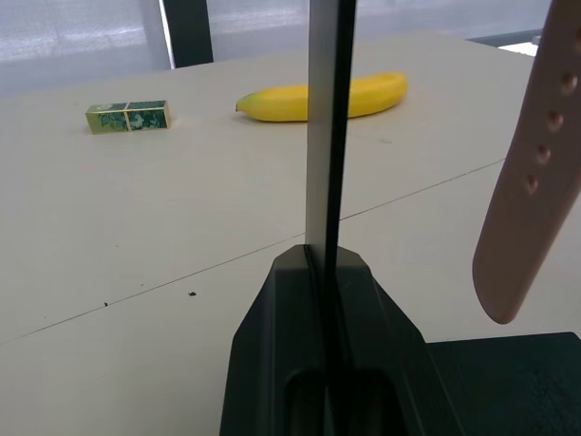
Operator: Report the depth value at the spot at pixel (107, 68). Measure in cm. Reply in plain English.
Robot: 58.1 centimeters or so.
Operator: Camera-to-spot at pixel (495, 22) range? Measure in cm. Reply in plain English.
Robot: Maybe 86.7 centimeters.
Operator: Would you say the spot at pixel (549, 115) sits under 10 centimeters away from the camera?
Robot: yep
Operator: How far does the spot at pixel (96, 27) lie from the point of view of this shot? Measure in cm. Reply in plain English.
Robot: That's 54.8 centimeters.
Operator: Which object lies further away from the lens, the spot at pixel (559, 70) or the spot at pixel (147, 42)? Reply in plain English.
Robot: That's the spot at pixel (147, 42).
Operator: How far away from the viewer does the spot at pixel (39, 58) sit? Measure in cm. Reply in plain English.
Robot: 53.2 centimeters or so.
